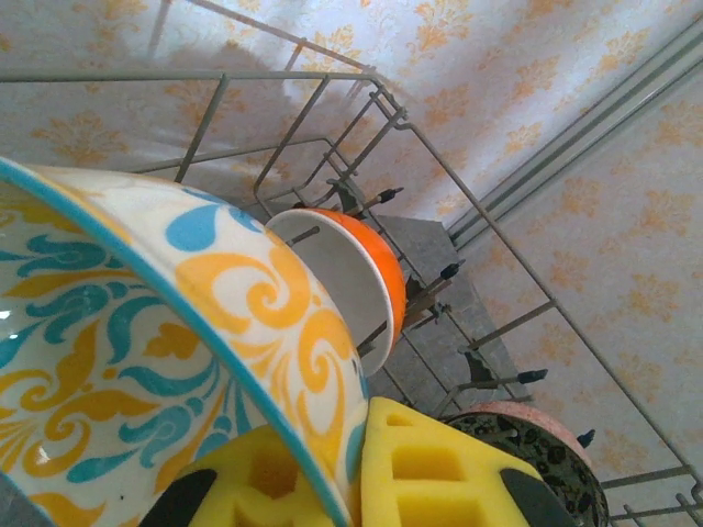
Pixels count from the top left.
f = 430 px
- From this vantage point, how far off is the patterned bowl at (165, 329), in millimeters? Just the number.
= 132
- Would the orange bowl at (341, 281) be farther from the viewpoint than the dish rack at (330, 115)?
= No.
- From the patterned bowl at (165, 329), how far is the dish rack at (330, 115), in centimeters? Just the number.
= 28.3
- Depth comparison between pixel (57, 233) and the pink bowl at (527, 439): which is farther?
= pink bowl at (527, 439)
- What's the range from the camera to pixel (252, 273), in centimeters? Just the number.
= 6.4
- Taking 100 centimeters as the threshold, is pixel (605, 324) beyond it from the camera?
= No.
